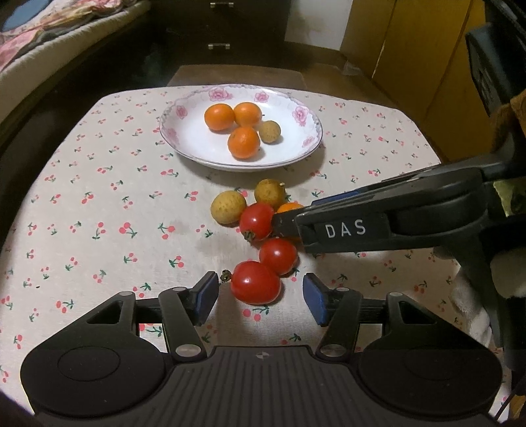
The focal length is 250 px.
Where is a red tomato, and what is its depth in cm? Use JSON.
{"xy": [256, 285], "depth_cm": 16.0}
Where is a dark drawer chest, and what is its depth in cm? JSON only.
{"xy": [201, 32], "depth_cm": 76.7}
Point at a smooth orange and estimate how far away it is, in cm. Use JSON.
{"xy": [220, 116], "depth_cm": 26.3}
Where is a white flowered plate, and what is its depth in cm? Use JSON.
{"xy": [183, 128], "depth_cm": 26.9}
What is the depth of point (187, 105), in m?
0.28
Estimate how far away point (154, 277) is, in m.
0.18
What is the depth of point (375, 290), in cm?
19.4
